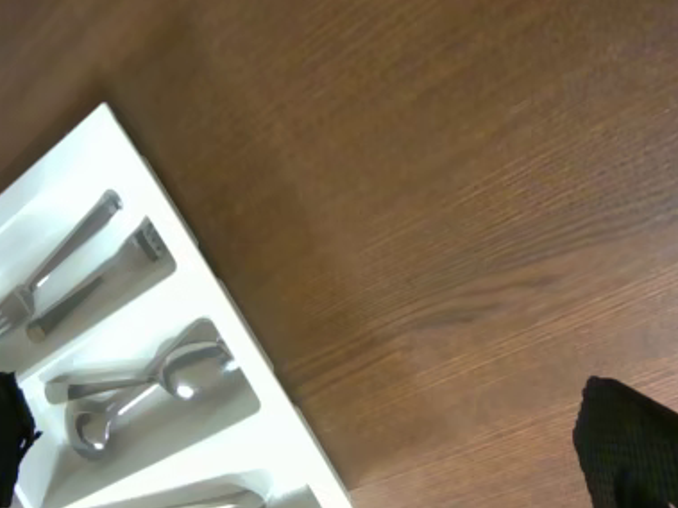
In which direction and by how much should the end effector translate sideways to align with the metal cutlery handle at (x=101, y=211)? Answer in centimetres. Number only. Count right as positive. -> -14.8
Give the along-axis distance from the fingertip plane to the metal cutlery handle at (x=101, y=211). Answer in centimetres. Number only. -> 31.3
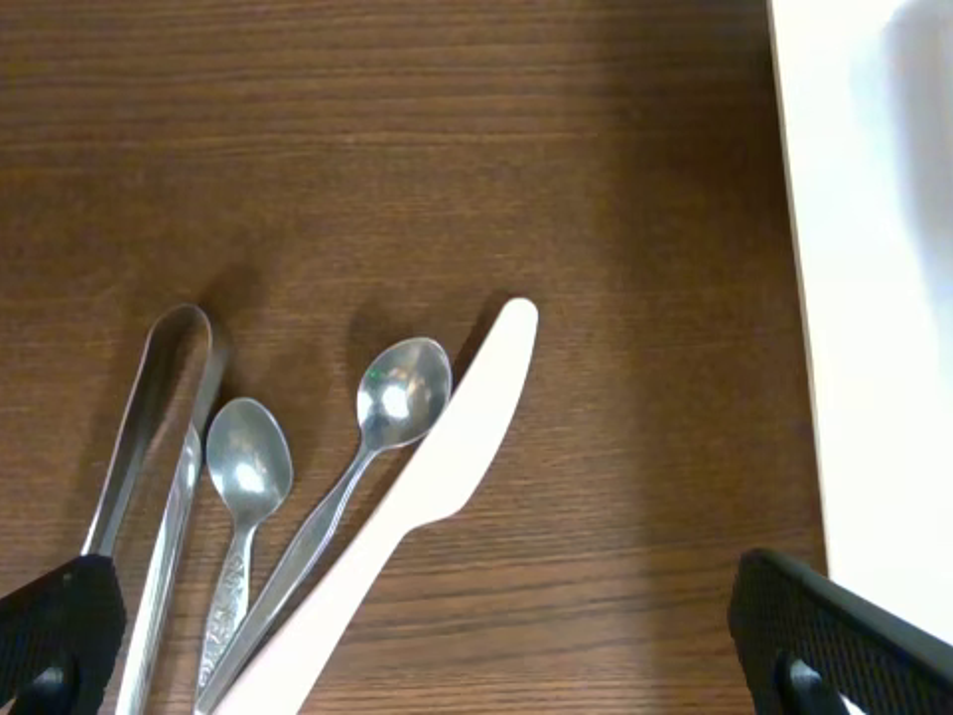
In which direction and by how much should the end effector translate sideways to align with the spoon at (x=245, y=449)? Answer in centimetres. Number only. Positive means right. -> -5.5
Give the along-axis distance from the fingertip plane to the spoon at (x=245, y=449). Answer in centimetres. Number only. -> 9.2
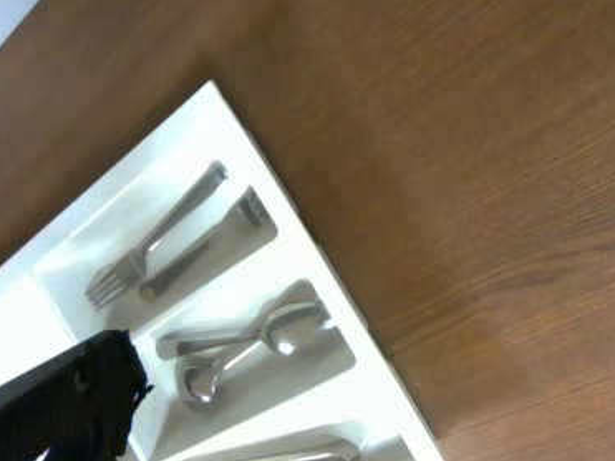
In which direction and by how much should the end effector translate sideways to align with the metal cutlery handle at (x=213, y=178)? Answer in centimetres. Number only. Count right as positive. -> -14.3
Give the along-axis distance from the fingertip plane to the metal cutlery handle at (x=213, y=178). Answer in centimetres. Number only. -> 31.2
